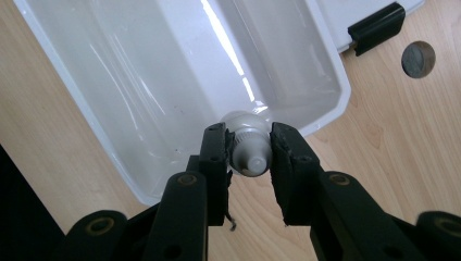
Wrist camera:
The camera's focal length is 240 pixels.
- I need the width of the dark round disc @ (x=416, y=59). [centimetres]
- 5.0 cm
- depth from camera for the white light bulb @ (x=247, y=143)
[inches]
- 4.0 in
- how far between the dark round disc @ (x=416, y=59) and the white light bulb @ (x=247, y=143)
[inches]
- 13.4 in
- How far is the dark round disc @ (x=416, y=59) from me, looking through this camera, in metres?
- 0.316 m
